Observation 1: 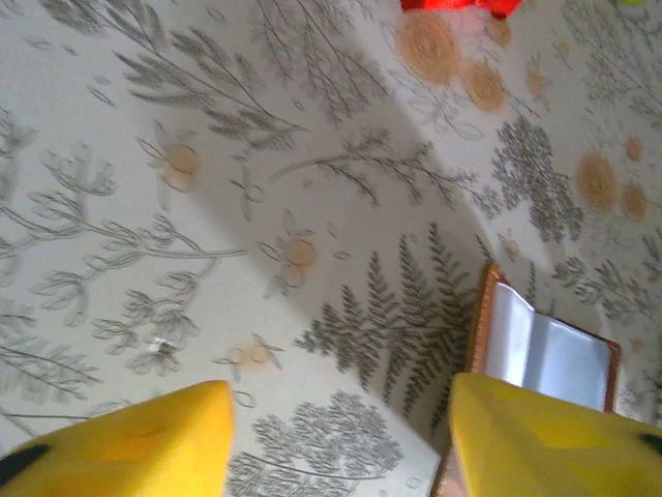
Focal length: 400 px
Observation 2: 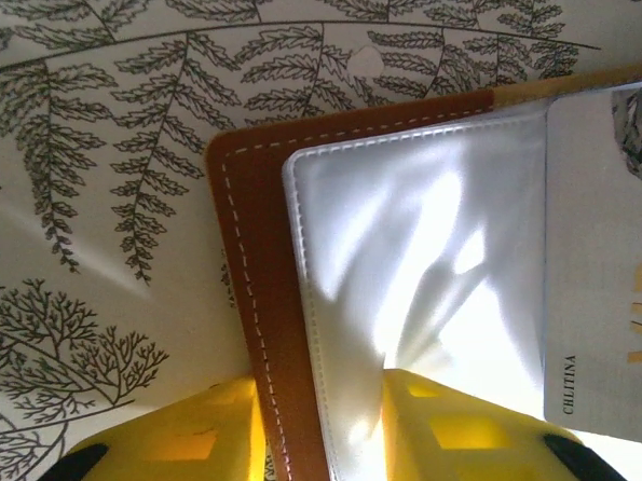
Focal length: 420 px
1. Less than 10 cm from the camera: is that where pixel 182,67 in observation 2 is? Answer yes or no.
yes
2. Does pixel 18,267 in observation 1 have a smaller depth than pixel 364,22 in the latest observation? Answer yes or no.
no
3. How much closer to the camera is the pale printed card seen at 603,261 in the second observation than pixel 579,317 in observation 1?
14.6 cm
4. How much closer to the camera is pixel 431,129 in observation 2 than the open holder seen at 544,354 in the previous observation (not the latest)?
12.7 cm
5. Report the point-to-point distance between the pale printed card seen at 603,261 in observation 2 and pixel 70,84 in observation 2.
11.5 cm
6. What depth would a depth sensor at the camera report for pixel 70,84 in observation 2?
6.8 cm
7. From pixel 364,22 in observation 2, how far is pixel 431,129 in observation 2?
2.4 cm
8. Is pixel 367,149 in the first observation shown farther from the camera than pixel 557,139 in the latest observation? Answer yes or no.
yes
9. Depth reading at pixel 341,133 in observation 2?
8.0 cm
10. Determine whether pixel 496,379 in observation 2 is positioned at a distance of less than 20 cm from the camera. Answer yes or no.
yes
